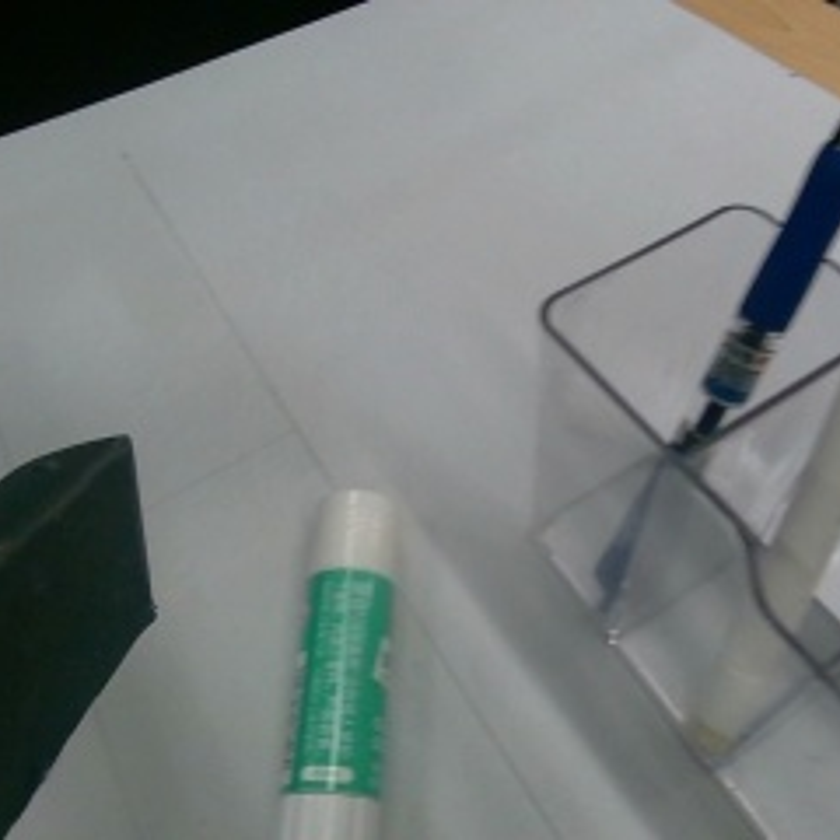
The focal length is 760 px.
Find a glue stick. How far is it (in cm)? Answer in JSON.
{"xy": [341, 673], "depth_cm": 19.5}
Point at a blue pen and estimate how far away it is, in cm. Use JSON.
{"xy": [771, 299], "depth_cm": 16.3}
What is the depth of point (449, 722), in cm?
20.9
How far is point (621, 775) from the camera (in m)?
0.20
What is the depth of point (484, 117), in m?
0.37
